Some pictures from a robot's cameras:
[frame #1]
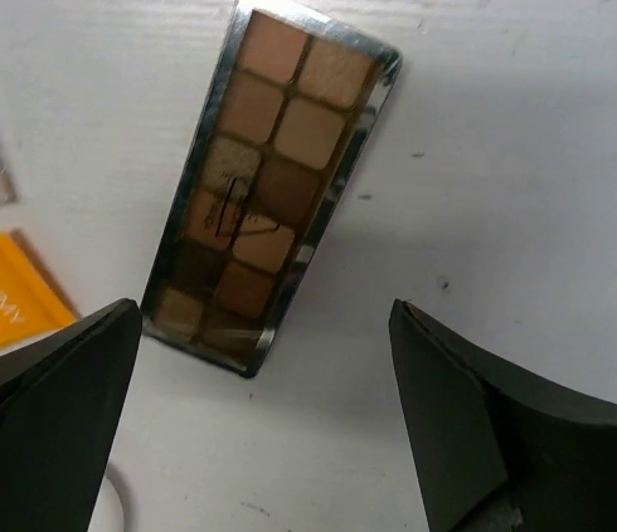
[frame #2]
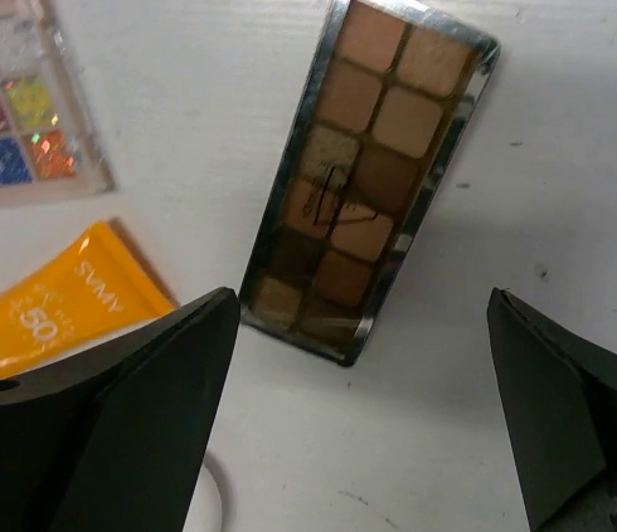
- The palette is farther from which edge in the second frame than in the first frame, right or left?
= left
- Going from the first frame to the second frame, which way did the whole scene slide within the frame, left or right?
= right
